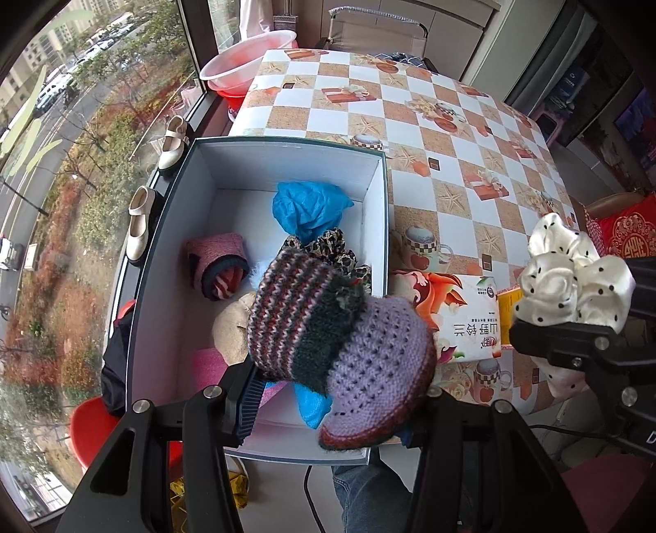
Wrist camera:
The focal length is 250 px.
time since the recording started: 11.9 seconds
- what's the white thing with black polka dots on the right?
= it looks like a bunched-up scrunchie or piece of gathered fabric.
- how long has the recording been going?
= it's been going for 11.9 seconds.
- Give the depth of the beige plush seen at (x=234, y=332) relative to the camera. Give it in millimetres.
= 219
- Depth to the open white-lined box seen at (x=377, y=197), please. Give it in millimetres.
= 238
- farther from camera: the checkered table seen at (x=451, y=135) or the pink knitted bootie seen at (x=217, y=267)?
= checkered table
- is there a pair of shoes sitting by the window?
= yes, there is
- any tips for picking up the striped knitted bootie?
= grip it gently around the middle so the knit doesn't snag or stretch.
